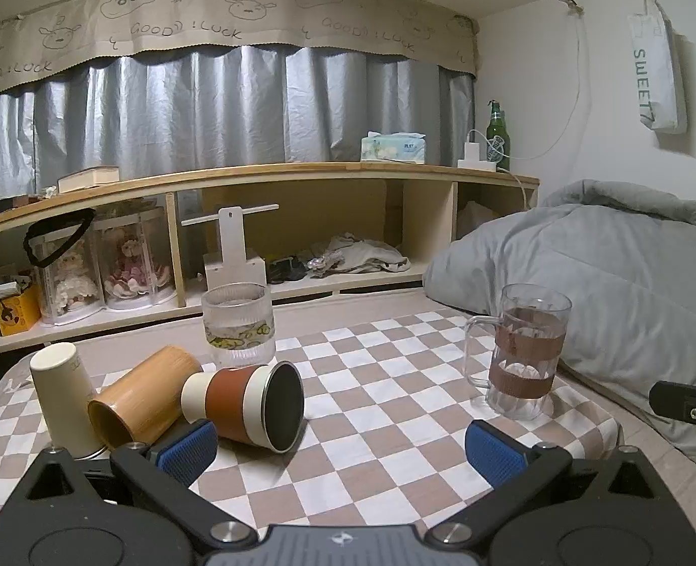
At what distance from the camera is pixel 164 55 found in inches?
32.60

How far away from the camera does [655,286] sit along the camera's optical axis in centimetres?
46.6

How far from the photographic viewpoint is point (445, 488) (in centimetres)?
27.3

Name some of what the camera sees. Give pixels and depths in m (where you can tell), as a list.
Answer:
- bamboo cup (140, 402): 0.288 m
- checkered cloth (383, 435): 0.340 m
- long wooden shelf (291, 229): 1.057 m
- brown-and-cream cup (246, 405): 0.290 m
- ribbed glass tumbler (238, 322)
- cream cup (62, 395): 0.264 m

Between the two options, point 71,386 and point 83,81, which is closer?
point 71,386

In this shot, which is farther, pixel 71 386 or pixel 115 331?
pixel 115 331

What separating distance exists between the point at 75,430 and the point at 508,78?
143.5cm

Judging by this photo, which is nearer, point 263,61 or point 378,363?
point 378,363

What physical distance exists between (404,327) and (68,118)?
1.059 m

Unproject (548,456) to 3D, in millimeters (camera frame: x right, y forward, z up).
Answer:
(54, 82, -44)

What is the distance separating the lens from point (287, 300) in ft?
2.812

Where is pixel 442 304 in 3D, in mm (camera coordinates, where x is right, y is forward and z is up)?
(221, 863, -47)

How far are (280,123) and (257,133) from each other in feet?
0.248

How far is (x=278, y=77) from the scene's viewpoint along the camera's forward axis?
97.9cm

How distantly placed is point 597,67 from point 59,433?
1345 mm

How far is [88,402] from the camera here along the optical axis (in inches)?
11.23

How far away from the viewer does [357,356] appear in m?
0.484

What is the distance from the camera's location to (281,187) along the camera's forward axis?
3.344 ft
